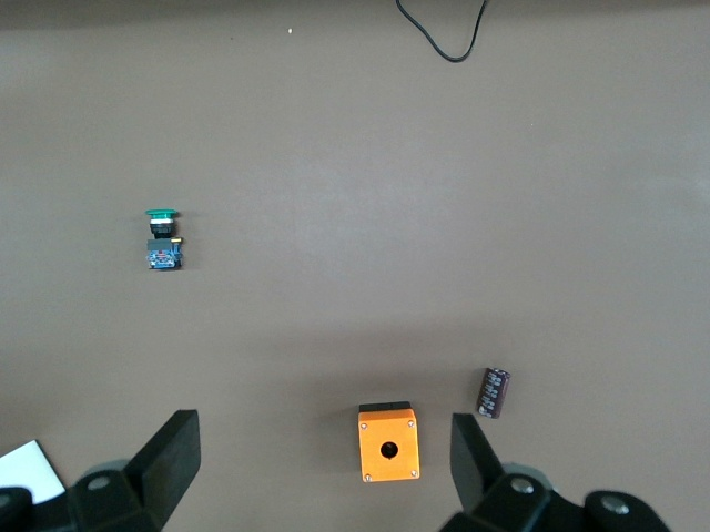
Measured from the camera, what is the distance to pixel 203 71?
580 mm

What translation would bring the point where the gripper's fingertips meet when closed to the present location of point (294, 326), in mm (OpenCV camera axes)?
(-76, 21, 429)

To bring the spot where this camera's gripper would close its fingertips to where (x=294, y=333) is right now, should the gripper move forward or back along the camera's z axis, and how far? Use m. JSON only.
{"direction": "forward", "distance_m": 0.429}

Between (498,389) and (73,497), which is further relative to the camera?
(498,389)

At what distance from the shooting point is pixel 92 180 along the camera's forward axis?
58.6cm

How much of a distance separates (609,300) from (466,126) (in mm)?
311

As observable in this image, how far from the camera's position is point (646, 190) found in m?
0.584

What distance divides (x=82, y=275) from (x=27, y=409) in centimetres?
20.7

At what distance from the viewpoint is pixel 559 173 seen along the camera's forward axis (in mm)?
584

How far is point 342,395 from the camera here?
59.6cm

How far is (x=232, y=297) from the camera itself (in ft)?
1.941

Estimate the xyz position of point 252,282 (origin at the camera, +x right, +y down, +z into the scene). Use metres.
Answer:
(-0.145, 0.020, 0.591)

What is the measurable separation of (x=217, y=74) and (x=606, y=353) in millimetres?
658

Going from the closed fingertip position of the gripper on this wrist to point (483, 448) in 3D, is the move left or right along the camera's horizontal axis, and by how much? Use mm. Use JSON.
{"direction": "right", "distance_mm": 47}

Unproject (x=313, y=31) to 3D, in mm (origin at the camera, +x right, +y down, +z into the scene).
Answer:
(-60, -320, 578)

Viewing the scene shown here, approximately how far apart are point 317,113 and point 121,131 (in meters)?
0.271

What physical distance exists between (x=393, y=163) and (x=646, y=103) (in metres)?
0.355

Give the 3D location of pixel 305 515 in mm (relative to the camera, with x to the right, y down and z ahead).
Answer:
(-74, 352, 603)

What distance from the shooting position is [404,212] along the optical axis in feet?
1.925

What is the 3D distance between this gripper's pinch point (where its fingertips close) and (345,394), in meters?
0.447

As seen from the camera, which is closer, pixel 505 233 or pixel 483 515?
pixel 483 515

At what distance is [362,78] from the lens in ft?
1.903

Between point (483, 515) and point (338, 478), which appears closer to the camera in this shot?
point (483, 515)

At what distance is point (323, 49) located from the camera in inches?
22.79
